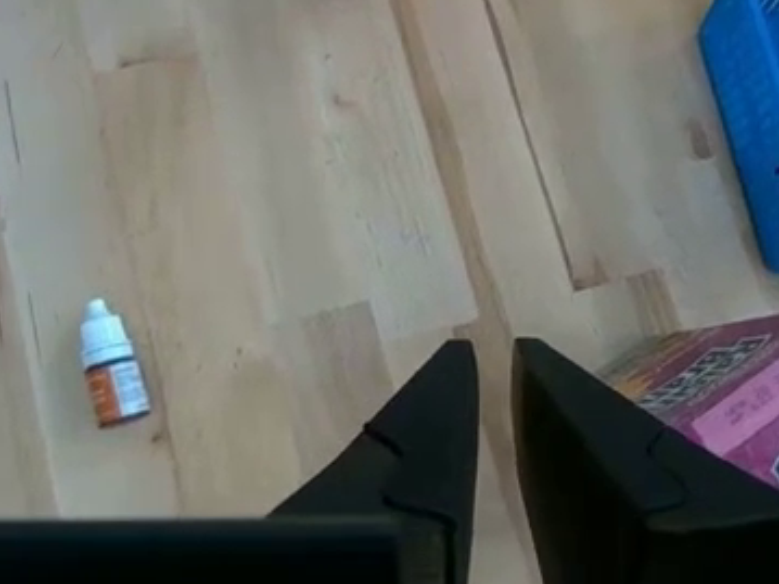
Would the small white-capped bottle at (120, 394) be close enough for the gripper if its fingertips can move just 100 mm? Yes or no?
no
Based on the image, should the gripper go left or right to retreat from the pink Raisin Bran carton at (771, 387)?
left
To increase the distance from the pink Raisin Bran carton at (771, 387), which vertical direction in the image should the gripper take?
up
